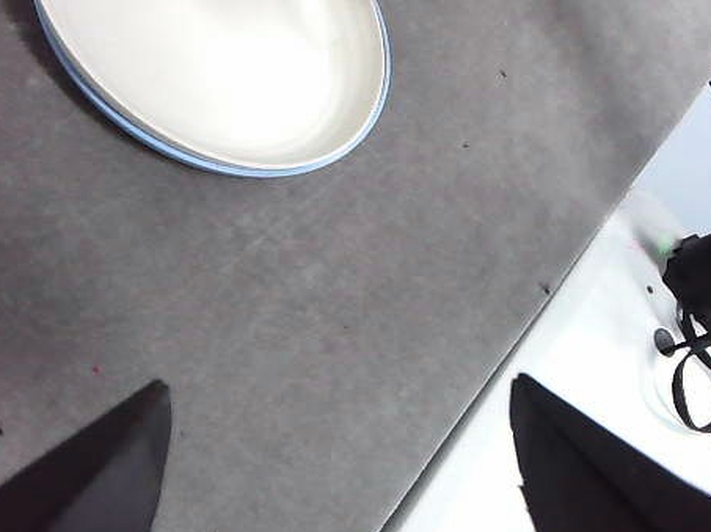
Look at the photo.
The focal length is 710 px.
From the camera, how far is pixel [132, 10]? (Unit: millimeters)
Its depth is about 368 millimeters.
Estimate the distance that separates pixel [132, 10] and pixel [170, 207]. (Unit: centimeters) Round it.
Around 11 centimeters, point to point.
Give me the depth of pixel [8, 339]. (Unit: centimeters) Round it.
Depth: 29 centimeters.
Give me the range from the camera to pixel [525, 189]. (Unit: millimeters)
483 millimeters, roughly.
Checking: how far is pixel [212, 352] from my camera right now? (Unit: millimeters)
Pixel [212, 352] sits about 338 millimeters away.
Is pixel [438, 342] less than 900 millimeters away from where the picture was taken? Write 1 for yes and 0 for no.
1
